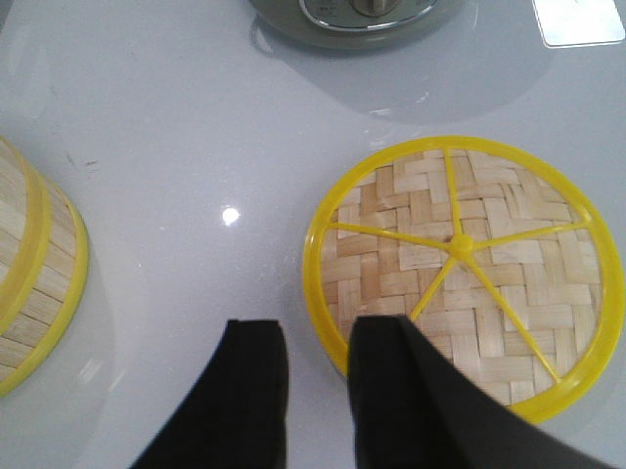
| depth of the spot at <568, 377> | 30.2 centimeters |
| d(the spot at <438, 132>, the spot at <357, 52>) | 12.1 centimeters |
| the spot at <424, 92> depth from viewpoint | 44.2 centimeters |
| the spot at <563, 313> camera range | 31.4 centimeters |
